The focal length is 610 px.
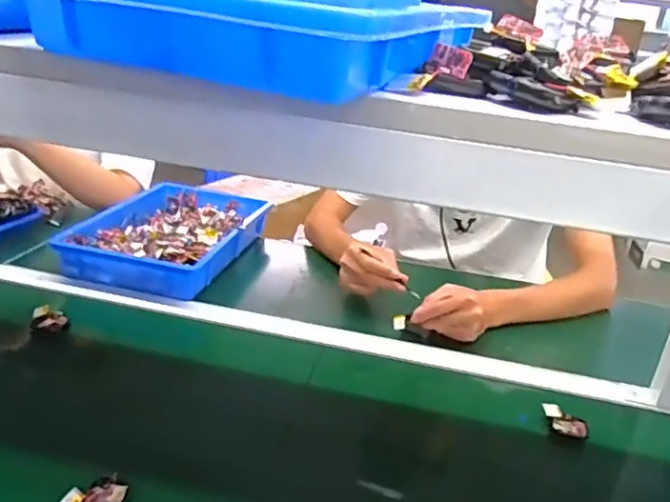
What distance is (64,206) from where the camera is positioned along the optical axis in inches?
45.97

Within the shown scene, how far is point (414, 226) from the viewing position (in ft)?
3.904

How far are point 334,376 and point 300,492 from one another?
0.158 metres

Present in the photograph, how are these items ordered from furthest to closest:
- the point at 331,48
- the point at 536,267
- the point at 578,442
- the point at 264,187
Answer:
1. the point at 264,187
2. the point at 536,267
3. the point at 578,442
4. the point at 331,48

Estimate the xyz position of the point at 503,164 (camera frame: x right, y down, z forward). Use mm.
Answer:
(94, -49, 340)

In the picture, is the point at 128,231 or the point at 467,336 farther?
the point at 128,231

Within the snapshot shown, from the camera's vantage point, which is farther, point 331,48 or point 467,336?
point 467,336

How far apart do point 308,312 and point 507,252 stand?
0.416 m

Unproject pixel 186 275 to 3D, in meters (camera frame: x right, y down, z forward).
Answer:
(-0.218, 0.036, 0.898)

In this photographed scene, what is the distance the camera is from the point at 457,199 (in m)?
0.351

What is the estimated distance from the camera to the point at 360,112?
0.329 meters

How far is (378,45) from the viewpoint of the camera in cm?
29.8

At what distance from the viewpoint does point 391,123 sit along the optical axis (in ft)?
1.084

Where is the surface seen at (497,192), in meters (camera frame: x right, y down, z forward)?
(0.093, -0.033, 0.347)

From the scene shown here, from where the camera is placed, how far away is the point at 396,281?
35.22 inches

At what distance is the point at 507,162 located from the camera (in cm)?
33.9

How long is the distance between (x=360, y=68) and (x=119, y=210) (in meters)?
0.896

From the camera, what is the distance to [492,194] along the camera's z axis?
0.348 metres

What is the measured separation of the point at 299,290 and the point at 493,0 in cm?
54.2

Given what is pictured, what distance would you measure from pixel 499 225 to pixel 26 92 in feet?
2.957

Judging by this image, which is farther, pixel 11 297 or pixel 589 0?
pixel 11 297

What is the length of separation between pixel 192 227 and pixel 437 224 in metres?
0.455

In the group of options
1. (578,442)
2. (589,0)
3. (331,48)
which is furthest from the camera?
(578,442)
